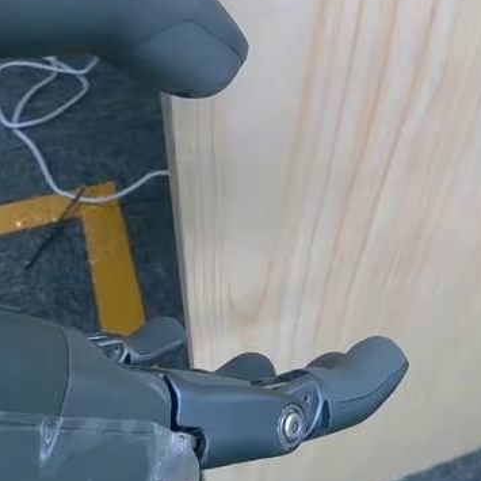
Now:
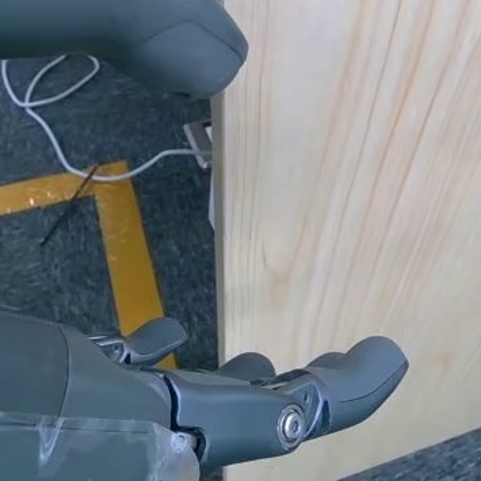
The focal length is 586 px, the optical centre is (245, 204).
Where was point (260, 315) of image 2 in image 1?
[231, 351]
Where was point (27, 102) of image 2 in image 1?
[15, 123]
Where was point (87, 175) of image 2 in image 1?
[74, 197]
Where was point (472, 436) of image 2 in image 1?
[461, 462]
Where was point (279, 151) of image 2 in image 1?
[239, 192]
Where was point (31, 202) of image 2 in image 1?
[18, 224]
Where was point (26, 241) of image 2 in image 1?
[12, 264]
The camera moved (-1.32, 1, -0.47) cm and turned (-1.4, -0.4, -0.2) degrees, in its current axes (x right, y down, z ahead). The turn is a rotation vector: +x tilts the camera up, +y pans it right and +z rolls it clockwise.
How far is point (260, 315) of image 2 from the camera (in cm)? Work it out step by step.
Same point in image 1: (231, 351)
Lens distortion: small
With the camera's turn undone = (231, 351) rotated by (1.4, 0.4, 0.2) degrees = (235, 336)
Parallax in x = 235 − 260 = -25 px
Pixels from centre = 235 − 245 = -10 px
Depth = (focal length × move right − pixels from centre × move ahead) ÷ parallax = (586 × (-1.32) − (-10) × (-0.47)) ÷ (-25) = (-773.52 − 4.7) ÷ (-25) = -778.22 ÷ (-25) = 31.1 cm
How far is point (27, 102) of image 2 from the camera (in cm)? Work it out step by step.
Same point in image 1: (15, 123)
Lens distortion: small
With the camera's turn undone = (15, 123) rotated by (1.4, 0.4, 0.2) degrees = (19, 108)
Parallax in x = 19 − 27 = -8 px, too small to triangulate
Estimated depth ≈ 103.9 cm
